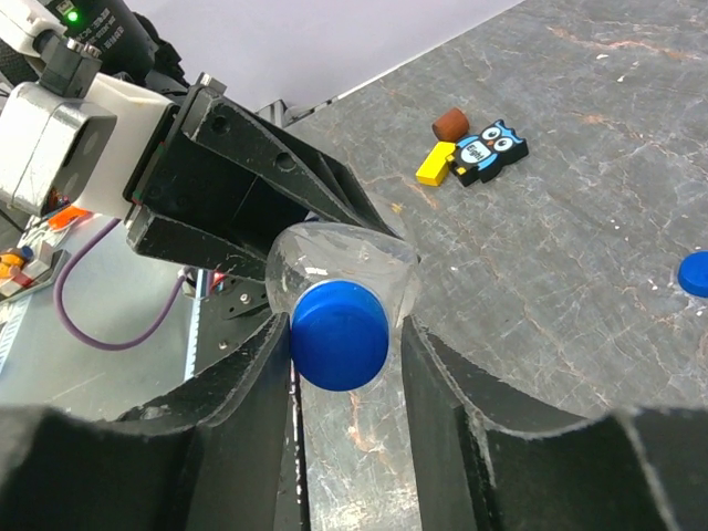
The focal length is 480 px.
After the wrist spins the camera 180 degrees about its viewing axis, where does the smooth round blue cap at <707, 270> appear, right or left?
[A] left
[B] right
A

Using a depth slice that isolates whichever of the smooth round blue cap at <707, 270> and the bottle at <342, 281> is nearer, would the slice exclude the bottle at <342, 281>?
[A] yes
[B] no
B

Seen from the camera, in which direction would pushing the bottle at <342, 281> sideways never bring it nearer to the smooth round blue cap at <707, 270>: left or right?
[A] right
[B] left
B

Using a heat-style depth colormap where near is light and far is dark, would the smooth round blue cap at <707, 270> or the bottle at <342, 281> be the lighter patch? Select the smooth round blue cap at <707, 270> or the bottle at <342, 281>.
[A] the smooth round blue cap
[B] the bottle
B

